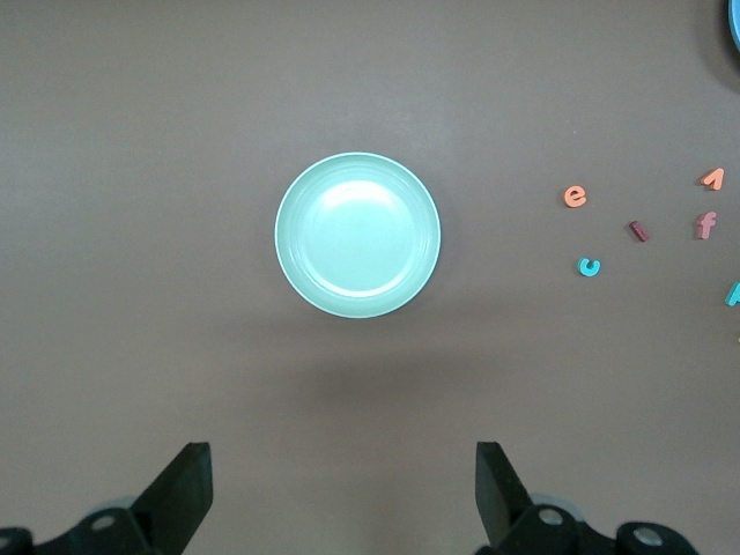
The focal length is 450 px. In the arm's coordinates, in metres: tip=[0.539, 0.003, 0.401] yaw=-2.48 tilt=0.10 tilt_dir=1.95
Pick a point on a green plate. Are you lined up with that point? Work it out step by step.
Green plate: pixel (359, 236)
Where the gripper would land: (374, 273)
Error right in the picture ≈ -0.019 m
Error up in the picture ≈ 0.046 m
Picture right, in the arm's axes = (cos(yaw), sin(yaw)) = (cos(-2.48), sin(-2.48)) = (-0.789, -0.614)
Picture up, in the arm's axes = (-sin(yaw), cos(yaw)) = (0.614, -0.789)
Move = error right × picture right + error up × picture up = -0.019 × (-0.789, -0.614) + 0.046 × (0.614, -0.789) = (0.043, -0.025) m
Target = tip + move = (0.539, 0.003) + (0.043, -0.025) = (0.582, -0.022) m
Distance to move = √(0.043² + (-0.025)²) = 0.050 m
Lined up (within 0.02 m)? 0.050 ≥ 0.02, so no
